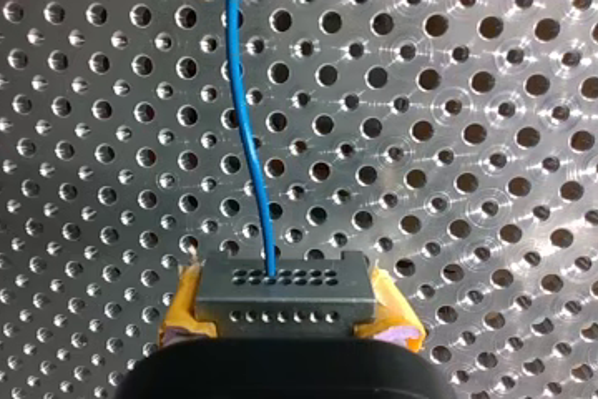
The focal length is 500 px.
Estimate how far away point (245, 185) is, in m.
0.225
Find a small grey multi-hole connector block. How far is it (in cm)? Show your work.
Pixel: (308, 303)
Edge pixels: (196, 297), (372, 293)
Size in pixels = sqrt((372 - 196)**2 + (297 - 293)**2) = 176 px
Real size ~ 4.1 cm
Distance from the camera = focal length * real size / size in pixels = 500 * 4.1 / 176 = 11.6 cm
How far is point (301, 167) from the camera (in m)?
0.218
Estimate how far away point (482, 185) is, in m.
0.207
